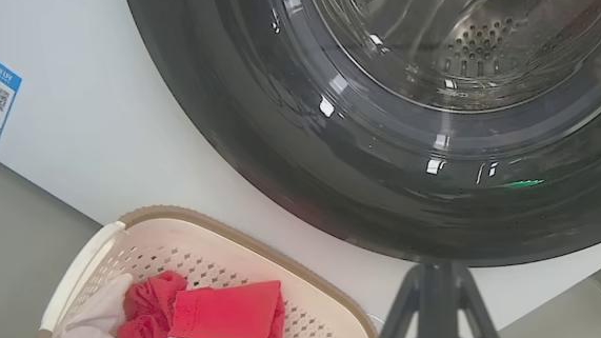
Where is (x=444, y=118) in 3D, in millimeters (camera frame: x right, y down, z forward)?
(131, -47, 465)

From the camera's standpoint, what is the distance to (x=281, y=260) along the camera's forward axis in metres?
0.560

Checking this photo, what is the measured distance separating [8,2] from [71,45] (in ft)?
0.181

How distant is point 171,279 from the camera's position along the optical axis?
1.834 ft

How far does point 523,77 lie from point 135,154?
37.3cm

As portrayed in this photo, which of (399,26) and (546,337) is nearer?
(399,26)

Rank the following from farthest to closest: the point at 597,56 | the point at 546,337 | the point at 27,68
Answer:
the point at 546,337 > the point at 27,68 > the point at 597,56

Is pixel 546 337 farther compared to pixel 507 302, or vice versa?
pixel 546 337

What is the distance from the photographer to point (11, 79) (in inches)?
21.44

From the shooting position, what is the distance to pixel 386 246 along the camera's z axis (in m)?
0.479

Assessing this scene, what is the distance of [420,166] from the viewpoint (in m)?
0.456

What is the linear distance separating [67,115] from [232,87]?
0.621ft

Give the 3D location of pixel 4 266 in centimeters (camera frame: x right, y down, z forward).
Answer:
(-27.8, 9.7, 56.5)

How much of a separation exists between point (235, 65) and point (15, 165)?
0.300 metres

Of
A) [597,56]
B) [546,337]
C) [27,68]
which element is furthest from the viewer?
[546,337]

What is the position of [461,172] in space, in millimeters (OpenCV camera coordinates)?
(143, 2, 447)

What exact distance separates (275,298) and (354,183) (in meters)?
0.157

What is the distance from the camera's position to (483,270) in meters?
0.506

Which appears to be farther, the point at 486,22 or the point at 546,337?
the point at 546,337

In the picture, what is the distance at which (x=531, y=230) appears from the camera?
0.424 m

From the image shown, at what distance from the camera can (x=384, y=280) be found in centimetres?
55.1

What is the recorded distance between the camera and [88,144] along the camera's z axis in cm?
56.1

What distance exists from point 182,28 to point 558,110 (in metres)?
0.310
